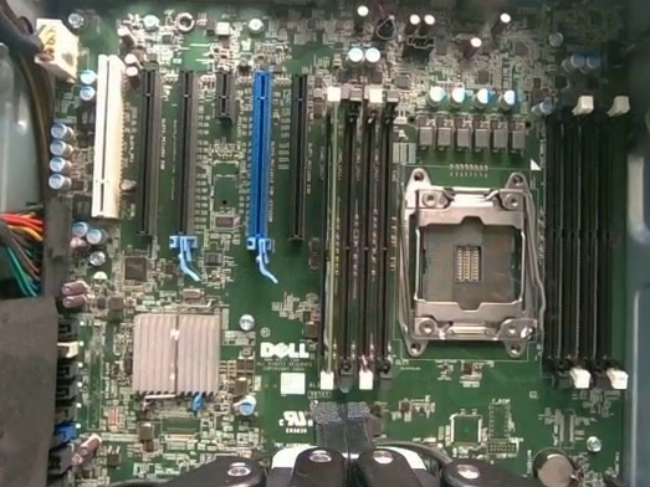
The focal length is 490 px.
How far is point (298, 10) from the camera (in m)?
0.28
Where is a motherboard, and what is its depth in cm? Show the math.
Position in the image: (327, 210)
Endpoints: (72, 250), (620, 250)
Apparent span = 620 - 72 = 548 px
True span ~ 30.5 cm
Depth = focal length * true span / apparent span = 490 * 30.5 / 548 = 27.3 cm
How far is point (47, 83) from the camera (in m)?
0.26
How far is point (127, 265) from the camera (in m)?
0.27
